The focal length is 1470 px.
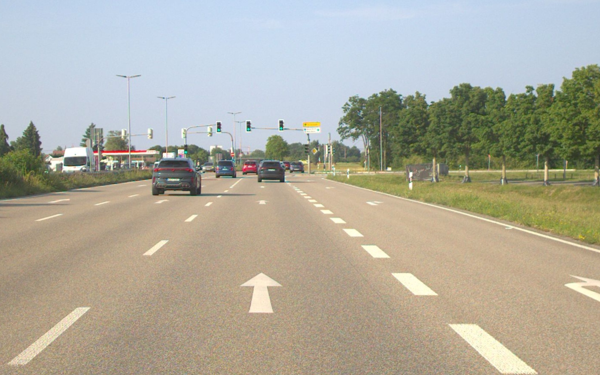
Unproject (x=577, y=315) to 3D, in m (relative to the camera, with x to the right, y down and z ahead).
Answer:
(2.73, 1.25, 14.54)

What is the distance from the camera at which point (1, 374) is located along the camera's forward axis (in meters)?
10.4

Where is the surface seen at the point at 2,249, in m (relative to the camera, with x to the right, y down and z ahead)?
(-4.82, 0.99, 23.77)

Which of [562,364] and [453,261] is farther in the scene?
[453,261]

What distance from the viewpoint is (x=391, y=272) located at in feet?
64.3

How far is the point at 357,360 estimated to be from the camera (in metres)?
11.1

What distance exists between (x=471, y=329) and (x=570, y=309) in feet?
7.13

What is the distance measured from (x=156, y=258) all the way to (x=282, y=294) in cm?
573

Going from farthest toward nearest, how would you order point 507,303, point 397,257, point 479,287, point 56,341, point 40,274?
1. point 397,257
2. point 40,274
3. point 479,287
4. point 507,303
5. point 56,341

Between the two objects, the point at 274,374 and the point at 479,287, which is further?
the point at 479,287

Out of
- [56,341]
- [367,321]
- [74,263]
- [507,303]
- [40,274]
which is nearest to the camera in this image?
[56,341]

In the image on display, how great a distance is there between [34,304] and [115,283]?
7.79 feet

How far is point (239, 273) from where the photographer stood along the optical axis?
754 inches

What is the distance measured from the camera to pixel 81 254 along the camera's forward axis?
22680 millimetres

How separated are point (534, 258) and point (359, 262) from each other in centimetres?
305

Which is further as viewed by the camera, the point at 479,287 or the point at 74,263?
the point at 74,263

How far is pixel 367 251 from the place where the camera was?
77.9 feet

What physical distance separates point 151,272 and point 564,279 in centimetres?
534

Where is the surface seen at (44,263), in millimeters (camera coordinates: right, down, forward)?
(-3595, 1064, 20669)

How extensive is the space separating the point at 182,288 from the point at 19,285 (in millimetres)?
1952

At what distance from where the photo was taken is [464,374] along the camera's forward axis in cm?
1054

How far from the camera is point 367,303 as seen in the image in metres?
15.6

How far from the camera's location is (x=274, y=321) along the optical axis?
13.7m
